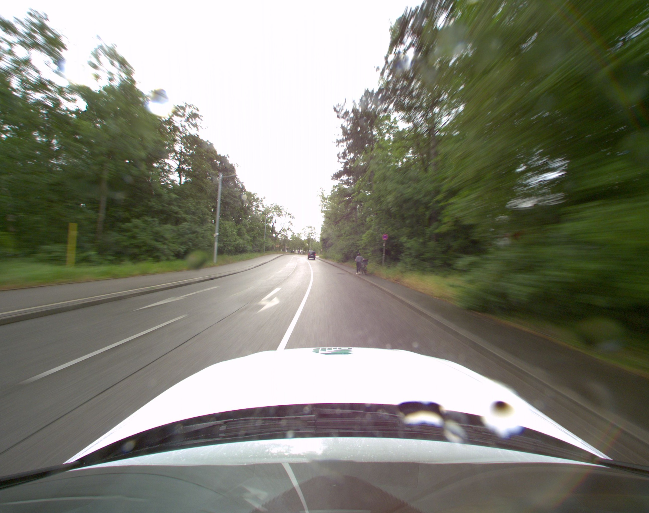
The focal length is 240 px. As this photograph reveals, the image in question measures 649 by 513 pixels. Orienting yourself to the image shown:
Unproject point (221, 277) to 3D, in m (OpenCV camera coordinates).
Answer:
(-6.85, 1.39, 15.47)

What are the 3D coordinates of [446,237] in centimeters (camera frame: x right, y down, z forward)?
(613, -92, 1268)

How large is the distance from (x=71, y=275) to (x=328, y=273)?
46.9 ft

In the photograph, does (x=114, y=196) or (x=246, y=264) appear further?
(x=246, y=264)

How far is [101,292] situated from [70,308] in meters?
1.95

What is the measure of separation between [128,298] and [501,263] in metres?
11.1

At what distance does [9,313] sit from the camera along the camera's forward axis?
533 cm

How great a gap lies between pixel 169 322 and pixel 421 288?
8323mm

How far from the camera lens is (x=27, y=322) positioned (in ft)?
17.4

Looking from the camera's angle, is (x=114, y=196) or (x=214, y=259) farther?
(x=214, y=259)

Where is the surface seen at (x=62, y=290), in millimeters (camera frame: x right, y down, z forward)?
(-8779, 1168, 8013)

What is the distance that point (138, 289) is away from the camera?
9.06 meters

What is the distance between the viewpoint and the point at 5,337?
437 centimetres

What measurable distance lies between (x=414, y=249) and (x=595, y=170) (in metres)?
10.6

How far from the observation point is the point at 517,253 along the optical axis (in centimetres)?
440

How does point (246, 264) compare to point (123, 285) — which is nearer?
point (123, 285)

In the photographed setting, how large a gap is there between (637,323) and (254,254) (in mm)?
43379

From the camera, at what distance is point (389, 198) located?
40.3ft

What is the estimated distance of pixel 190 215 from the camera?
887 inches

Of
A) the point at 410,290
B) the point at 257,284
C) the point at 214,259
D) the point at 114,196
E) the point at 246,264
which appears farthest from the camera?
the point at 246,264

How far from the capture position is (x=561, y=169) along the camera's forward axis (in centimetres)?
364

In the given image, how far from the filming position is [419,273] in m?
10.5

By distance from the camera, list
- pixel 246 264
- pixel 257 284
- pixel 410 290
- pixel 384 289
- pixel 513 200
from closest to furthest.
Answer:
pixel 513 200
pixel 410 290
pixel 384 289
pixel 257 284
pixel 246 264
